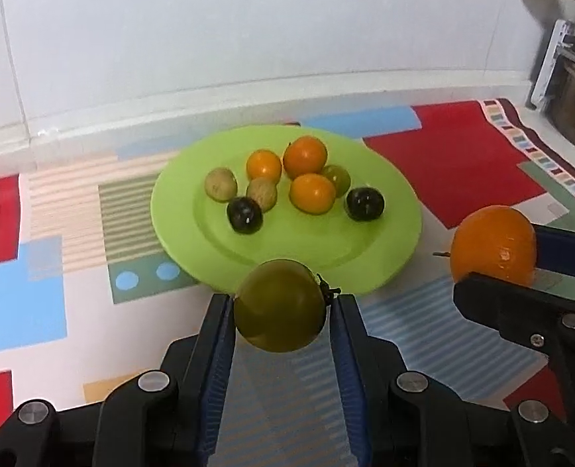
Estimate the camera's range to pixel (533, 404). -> 6.9 cm, roughly.
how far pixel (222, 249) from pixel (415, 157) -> Around 24.4 cm, point to point.
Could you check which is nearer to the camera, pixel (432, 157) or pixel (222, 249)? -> That's pixel (222, 249).
